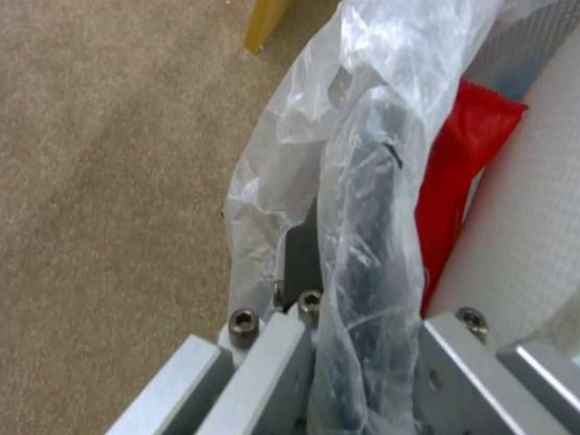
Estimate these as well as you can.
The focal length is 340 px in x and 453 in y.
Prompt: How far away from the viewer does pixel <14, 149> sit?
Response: 15 inches, roughly.

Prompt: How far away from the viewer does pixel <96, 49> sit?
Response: 19 inches, roughly.

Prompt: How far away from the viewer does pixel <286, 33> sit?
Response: 25 inches, roughly.

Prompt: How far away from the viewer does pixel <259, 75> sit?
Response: 22 inches, roughly.

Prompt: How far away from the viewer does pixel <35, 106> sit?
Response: 16 inches, roughly.

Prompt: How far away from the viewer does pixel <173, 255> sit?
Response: 16 inches, roughly.

